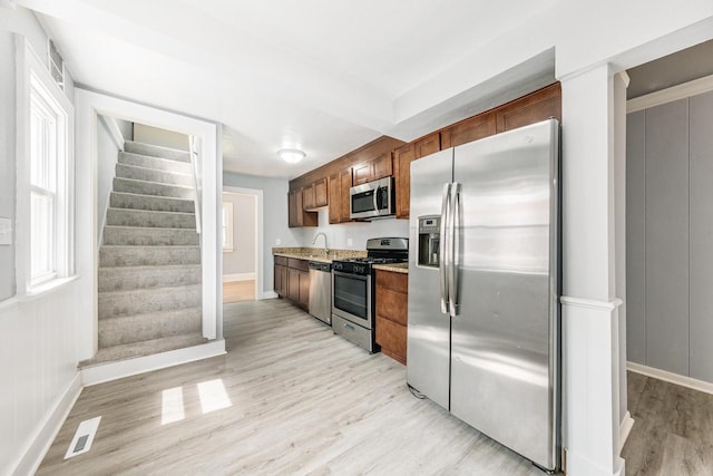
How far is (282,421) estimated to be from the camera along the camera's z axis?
1855mm

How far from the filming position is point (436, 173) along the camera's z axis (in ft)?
6.57

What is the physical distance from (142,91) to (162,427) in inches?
102

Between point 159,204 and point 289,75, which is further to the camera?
point 159,204

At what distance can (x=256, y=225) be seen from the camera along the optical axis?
17.8 feet

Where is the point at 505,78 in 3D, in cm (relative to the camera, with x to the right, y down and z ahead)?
(101, -108, 189)

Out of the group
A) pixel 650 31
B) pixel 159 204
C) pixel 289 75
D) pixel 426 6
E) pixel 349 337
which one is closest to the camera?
pixel 650 31

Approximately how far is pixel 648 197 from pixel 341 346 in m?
3.28

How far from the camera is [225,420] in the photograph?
1858 mm

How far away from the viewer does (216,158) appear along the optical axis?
2920 mm

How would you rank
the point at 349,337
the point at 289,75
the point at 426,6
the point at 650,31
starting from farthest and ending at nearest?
1. the point at 349,337
2. the point at 289,75
3. the point at 426,6
4. the point at 650,31

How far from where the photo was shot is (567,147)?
4.94ft

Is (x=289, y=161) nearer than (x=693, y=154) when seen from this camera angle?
No

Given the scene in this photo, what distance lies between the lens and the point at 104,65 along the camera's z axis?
2.00 m

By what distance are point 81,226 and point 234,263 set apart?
5.44 m

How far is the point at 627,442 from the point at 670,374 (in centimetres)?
123

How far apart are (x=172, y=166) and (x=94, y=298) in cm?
266

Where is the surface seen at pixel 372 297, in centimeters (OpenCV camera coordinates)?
(17, 63, 295)

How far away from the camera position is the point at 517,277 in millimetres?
1528

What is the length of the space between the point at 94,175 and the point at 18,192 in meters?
1.17

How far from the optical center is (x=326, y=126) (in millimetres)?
3020

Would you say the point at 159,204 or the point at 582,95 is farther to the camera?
the point at 159,204

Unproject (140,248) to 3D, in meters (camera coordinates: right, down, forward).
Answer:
(-2.34, 0.11, 3.02)
